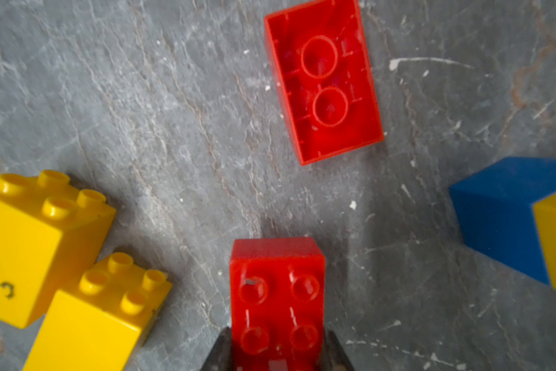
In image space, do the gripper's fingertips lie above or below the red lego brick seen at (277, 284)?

below

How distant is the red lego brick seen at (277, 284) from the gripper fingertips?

1.2in

